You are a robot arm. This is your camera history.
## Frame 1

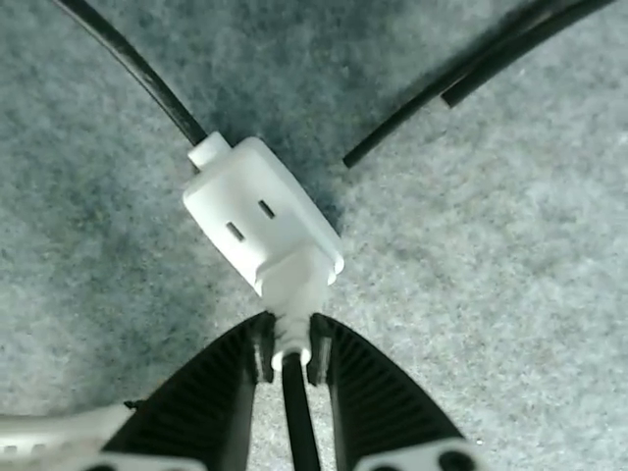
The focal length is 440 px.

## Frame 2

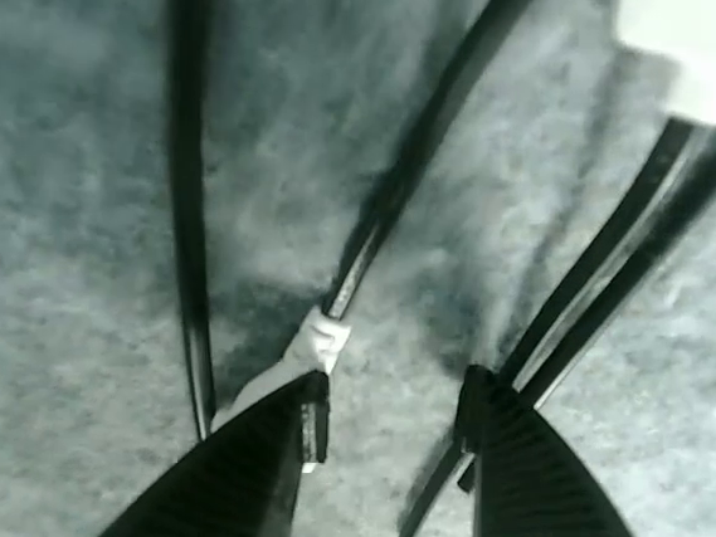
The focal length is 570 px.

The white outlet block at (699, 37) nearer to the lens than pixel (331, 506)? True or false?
True
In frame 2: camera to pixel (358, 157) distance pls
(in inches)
It's roughly 3.8 inches from the lens.
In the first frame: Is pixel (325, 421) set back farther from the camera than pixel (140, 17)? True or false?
True
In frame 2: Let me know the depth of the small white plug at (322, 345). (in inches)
Approximately 4.7 inches.
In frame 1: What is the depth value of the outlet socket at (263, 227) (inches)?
Its depth is about 5.0 inches.
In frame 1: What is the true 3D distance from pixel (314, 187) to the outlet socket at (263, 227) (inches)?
Somewhere around 0.7 inches.
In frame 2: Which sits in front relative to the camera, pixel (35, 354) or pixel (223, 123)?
Going with pixel (223, 123).
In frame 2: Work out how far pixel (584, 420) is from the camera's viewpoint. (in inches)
Its depth is about 5.1 inches.
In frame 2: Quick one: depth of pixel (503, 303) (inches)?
Approximately 4.4 inches.
